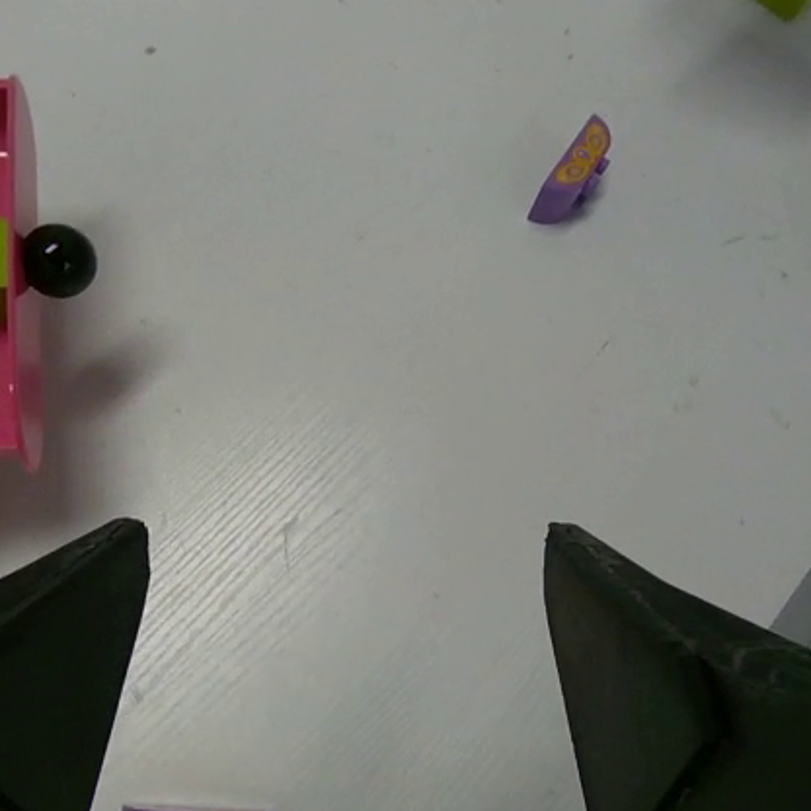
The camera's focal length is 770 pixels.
Suppose a gust pushed the purple lego at (572, 182) rightward in the camera's view. Would that bring it nearer to the dark round knob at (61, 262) side to side?

no

Seen by the camera, which item is not farther right, the purple lego at (572, 182) or the dark round knob?

the dark round knob

